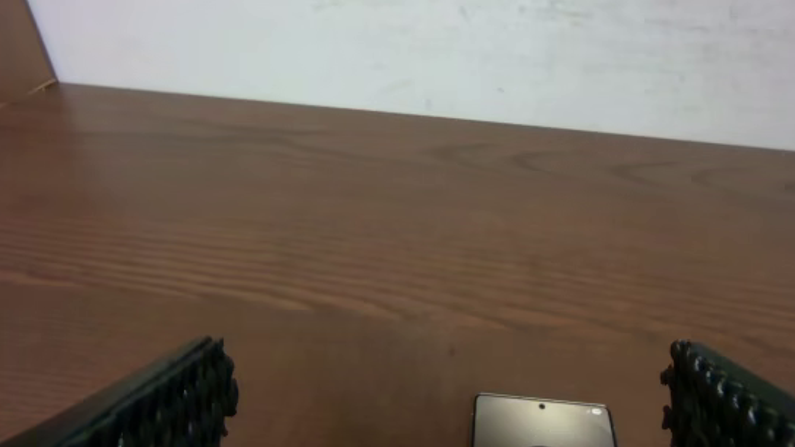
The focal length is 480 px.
Q1. How far past the fingertips, in the pointing direction, is the phone at (526, 430)? Answer in cm. Reply in plain English.
A1. Approx. 10.2cm.

Q2. Determine the left-right offset of the phone at (526, 430) from the fingertips. Answer in cm. Reply in plain English.
A2. About 3.6cm to the right, I think.

Q3. On the wrist camera, does the arm need to shift up or down to be pointed dead at the phone at (526, 430)? Reply in plain English.
A3. Looks like down.

